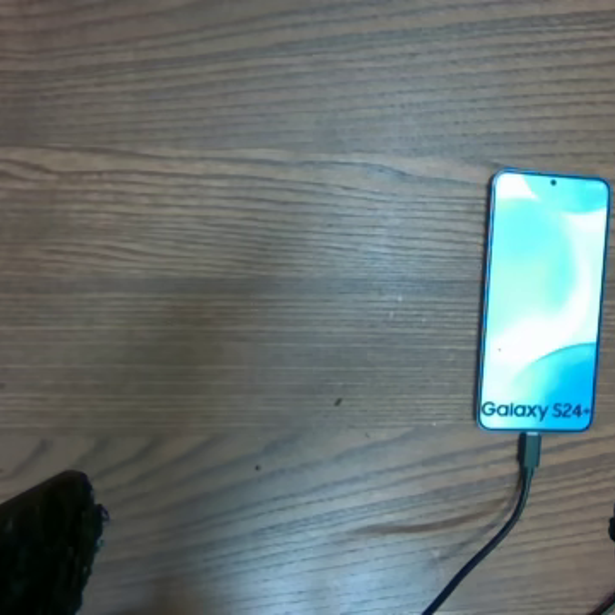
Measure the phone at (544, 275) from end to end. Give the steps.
Actual span ~ 15.6 cm
Edges: (532, 431), (552, 175)
Span in pixels = sqrt((552 - 532)**2 + (431 - 175)**2) = 257 px
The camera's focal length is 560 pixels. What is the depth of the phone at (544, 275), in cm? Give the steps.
Depth = focal length * actual span / span in pixels = 560 * 15.6 / 257 = 34.0 cm
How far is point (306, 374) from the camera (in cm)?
33.0
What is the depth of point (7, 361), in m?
0.307
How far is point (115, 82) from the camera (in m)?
0.304
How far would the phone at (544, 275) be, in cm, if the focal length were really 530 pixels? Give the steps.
Depth = focal length * actual span / span in pixels = 530 * 15.6 / 257 = 32.2 cm
